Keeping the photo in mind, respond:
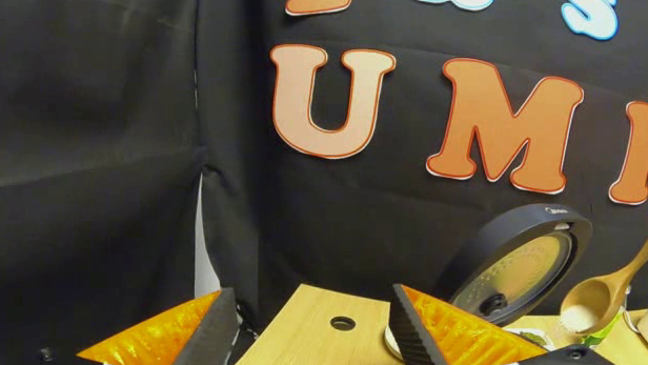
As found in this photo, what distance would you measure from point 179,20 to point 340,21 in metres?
0.465

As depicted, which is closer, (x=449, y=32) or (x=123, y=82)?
(x=123, y=82)

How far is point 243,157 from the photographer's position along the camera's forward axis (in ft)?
3.280

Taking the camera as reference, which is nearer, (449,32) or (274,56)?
(449,32)

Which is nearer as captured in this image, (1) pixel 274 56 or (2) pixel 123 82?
(2) pixel 123 82

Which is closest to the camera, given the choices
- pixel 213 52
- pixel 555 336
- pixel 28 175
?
pixel 28 175

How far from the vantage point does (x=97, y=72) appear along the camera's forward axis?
0.550 m

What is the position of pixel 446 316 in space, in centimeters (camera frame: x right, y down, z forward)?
(5.0, 6.3, 12.2)

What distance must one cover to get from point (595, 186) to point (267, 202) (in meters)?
0.972

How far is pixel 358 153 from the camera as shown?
858 mm

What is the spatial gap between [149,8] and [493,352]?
94.0cm

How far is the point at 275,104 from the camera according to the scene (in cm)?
89.4

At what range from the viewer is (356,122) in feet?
2.748

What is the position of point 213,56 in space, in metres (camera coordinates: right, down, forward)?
(-0.333, -0.425, 0.900)

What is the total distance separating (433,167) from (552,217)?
49.0 cm

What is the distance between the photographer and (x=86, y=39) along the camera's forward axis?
493 millimetres

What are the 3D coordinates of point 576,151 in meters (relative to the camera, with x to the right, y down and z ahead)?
(0.656, -0.070, 0.687)

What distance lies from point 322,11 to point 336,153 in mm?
439

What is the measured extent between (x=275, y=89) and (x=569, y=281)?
3.511 ft

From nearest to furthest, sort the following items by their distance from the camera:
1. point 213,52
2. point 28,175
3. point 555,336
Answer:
point 28,175
point 555,336
point 213,52

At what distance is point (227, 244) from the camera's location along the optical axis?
1056mm

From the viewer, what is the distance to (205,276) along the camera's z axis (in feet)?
3.536

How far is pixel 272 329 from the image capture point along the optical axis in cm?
67.8
